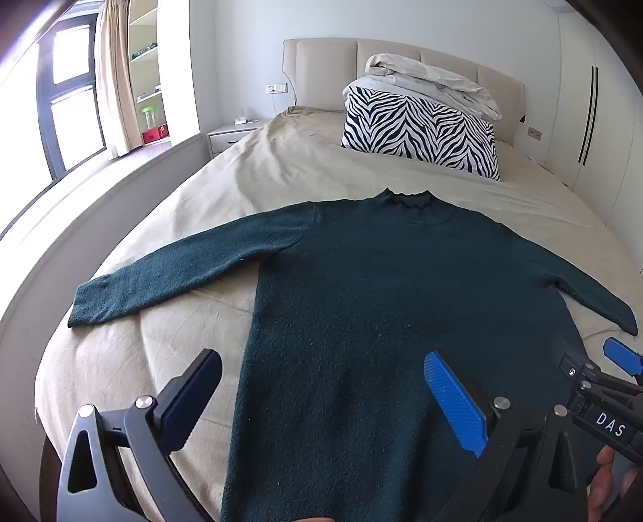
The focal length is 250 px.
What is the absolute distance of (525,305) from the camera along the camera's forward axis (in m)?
0.280

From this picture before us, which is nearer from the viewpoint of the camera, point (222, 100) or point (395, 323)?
point (395, 323)

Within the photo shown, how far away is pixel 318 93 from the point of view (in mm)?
1439

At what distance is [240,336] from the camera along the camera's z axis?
0.256 m

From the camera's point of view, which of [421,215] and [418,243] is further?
[421,215]

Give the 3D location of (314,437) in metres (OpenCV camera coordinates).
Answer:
(-0.007, 0.136, 0.180)

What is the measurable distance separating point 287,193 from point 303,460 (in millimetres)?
473

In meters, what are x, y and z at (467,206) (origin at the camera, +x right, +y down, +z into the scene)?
(0.343, -0.169, 0.493)

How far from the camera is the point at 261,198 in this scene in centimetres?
48.0

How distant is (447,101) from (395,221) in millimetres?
821

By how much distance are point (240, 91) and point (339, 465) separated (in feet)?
7.929

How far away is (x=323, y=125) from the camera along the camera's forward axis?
1120mm

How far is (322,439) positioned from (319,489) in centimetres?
4.7

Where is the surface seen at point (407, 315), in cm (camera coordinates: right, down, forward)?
(10.0, 4.4, 27.8)

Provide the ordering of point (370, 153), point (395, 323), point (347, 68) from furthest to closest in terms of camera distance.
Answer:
1. point (347, 68)
2. point (370, 153)
3. point (395, 323)

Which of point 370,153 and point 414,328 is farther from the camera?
point 370,153

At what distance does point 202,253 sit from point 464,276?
0.388 metres

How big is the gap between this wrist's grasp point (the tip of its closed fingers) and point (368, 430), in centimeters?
11.9

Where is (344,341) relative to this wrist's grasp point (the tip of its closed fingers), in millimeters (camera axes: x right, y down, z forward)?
(23, 31, 123)

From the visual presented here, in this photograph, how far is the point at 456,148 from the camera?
69.8 cm

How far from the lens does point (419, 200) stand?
45.6 centimetres

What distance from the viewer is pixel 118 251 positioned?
0.375m

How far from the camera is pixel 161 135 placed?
1.628 m

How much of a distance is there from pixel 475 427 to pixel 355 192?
50.7 cm

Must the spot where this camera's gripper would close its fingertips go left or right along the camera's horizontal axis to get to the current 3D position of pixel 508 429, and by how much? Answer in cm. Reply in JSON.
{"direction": "right", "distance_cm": 5.5}

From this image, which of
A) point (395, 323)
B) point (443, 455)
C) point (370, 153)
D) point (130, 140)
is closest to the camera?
point (443, 455)

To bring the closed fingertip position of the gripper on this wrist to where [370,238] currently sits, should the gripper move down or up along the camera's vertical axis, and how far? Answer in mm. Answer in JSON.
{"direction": "up", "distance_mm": 96}
